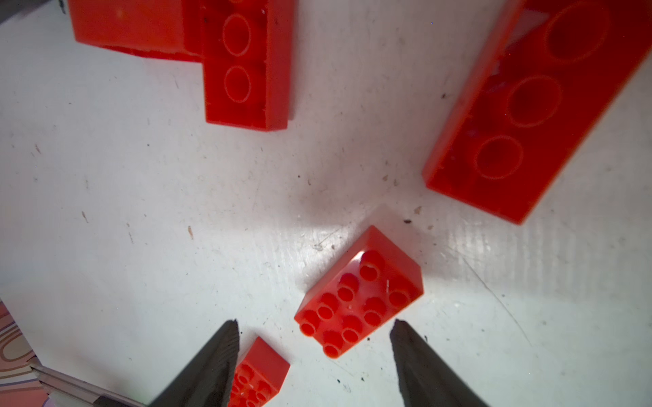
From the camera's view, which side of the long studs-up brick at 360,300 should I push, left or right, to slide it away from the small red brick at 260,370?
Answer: left
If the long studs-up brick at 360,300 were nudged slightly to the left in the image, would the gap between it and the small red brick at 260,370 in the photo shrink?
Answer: yes
